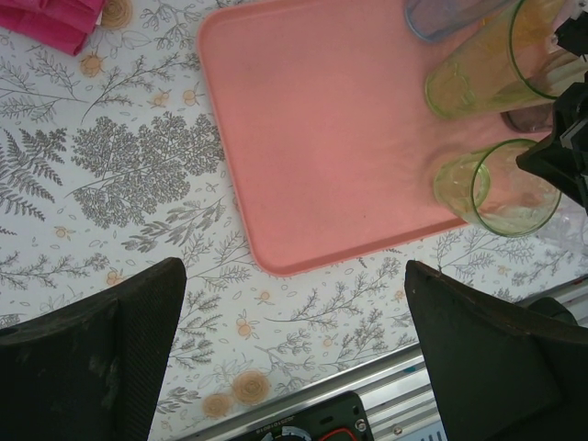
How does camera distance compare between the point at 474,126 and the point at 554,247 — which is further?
the point at 554,247

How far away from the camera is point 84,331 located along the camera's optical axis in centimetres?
7.9

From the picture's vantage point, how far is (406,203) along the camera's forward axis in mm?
396

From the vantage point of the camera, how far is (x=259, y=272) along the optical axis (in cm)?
38.1

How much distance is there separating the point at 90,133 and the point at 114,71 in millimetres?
64

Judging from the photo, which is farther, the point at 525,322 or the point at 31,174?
the point at 31,174

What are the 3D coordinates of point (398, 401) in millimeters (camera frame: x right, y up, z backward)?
(127, -213, -421)

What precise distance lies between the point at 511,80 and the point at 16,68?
420mm

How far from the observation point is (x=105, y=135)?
0.345 m

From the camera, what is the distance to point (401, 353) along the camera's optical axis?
41.6 cm

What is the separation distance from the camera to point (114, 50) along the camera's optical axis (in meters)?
0.339

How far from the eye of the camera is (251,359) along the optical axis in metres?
0.388

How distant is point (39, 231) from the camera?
343 millimetres

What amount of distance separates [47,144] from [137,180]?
0.287ft

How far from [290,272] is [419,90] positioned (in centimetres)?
23.9

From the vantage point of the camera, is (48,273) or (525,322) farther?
(48,273)

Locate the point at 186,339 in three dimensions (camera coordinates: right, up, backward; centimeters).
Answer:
(-10.8, -12.4, -37.5)

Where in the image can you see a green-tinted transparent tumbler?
(501,188)
